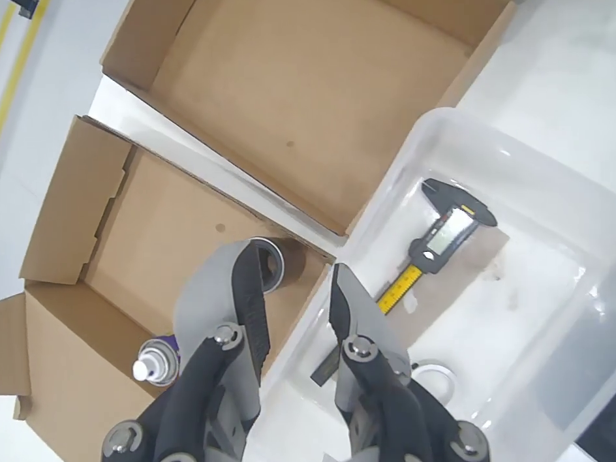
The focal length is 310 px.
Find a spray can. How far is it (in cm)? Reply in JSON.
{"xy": [156, 360], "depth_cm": 26.5}
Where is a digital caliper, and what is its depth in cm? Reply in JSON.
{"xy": [447, 229], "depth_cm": 27.6}
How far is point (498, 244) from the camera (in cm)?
27.8
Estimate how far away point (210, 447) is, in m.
0.069
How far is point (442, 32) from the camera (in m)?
0.278
